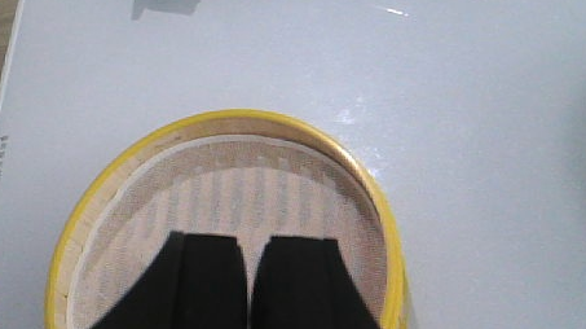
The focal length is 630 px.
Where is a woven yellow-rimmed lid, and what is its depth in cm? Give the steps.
Pixel: (252, 175)
Edge pixels: (63, 231), (395, 226)
Size in the image = √((395 − 63)² + (231 − 226)²) = 332 px
Actual size ≈ 21.5 cm
Depth = focal length × actual size / size in the image = 630 × 21.5 / 332 = 40.8 cm
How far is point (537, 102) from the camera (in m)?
0.45
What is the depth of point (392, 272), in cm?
35.6
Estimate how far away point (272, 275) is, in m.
0.10
